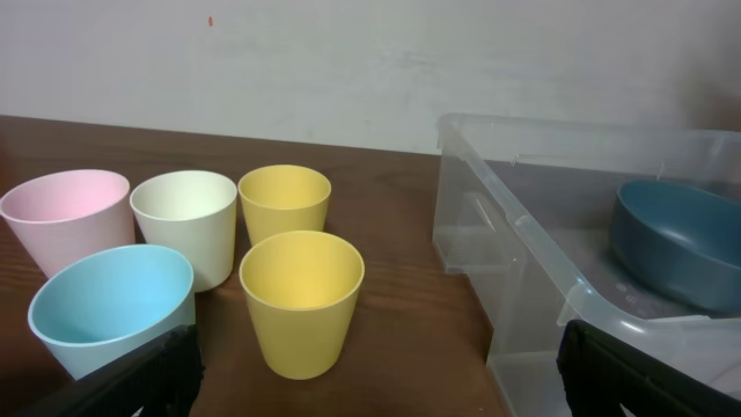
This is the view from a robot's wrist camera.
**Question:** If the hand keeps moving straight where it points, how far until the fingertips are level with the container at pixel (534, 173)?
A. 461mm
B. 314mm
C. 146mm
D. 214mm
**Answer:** B. 314mm

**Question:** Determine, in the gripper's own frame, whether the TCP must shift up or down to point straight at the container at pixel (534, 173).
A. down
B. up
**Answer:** A. down

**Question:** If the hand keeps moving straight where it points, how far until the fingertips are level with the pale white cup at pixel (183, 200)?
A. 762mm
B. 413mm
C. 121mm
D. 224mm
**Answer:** D. 224mm

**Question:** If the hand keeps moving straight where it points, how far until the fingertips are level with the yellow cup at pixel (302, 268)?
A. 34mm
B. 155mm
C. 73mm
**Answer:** B. 155mm

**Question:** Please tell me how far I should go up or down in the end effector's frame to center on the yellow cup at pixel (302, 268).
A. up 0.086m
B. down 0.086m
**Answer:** B. down 0.086m

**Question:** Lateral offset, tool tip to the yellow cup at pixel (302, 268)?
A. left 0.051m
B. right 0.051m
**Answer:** A. left 0.051m

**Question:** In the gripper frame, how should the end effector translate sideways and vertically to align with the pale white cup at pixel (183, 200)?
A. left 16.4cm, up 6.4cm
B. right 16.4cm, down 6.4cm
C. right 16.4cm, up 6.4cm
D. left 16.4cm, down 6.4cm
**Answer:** D. left 16.4cm, down 6.4cm

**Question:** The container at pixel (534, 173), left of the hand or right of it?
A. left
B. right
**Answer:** B. right

